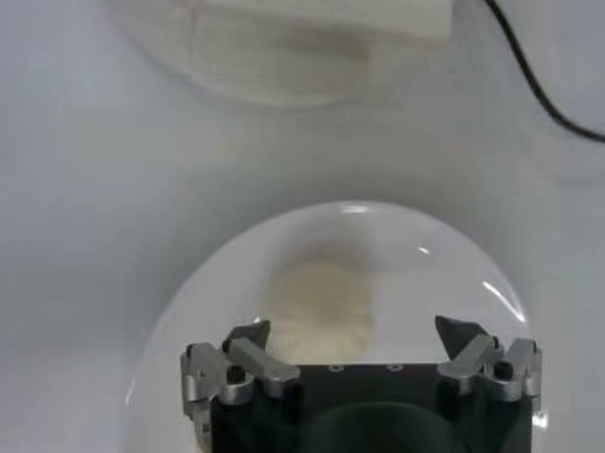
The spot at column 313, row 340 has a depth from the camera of 29.8 cm.
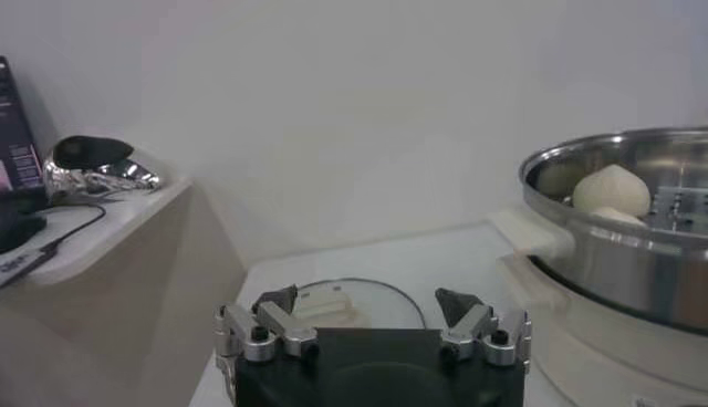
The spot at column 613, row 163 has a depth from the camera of 43.7 cm.
